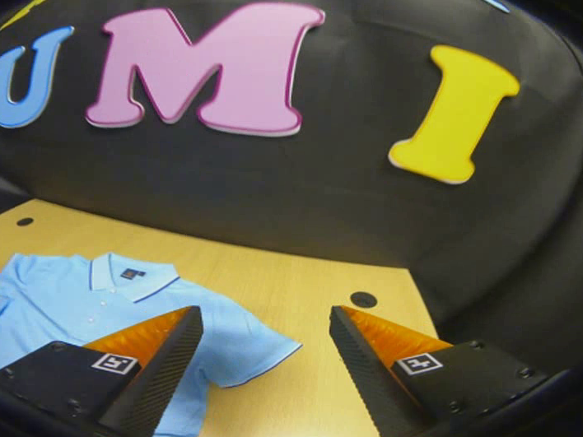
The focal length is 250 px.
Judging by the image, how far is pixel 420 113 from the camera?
0.32 meters

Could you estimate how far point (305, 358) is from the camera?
0.32 meters

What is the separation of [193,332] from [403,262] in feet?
1.84

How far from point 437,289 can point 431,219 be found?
249mm

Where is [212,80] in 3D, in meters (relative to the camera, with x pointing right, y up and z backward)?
(-0.109, 0.232, -0.296)

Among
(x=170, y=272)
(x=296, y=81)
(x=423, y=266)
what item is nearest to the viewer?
(x=296, y=81)

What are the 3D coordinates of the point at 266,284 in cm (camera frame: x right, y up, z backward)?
(-4.7, -14.6, -47.2)

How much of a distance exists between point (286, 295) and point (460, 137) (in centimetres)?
46.7

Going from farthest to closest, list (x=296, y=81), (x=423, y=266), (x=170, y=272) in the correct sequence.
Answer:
(x=423, y=266)
(x=170, y=272)
(x=296, y=81)

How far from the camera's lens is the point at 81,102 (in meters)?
0.28

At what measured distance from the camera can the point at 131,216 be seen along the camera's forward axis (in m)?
0.51

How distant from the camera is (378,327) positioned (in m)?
0.11

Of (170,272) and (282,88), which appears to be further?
(170,272)

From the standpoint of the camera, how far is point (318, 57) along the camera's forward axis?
27.3 centimetres

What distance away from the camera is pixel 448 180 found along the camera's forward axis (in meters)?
0.39

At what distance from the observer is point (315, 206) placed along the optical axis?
472mm

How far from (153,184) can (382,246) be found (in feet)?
1.68

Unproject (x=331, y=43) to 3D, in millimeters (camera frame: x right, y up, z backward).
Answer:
(66, 277, -254)

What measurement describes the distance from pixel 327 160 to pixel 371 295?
331mm

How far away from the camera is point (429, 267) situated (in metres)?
0.54

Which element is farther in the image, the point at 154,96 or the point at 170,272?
the point at 170,272

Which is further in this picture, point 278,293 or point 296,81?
point 278,293

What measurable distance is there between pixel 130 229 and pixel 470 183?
2.520 feet
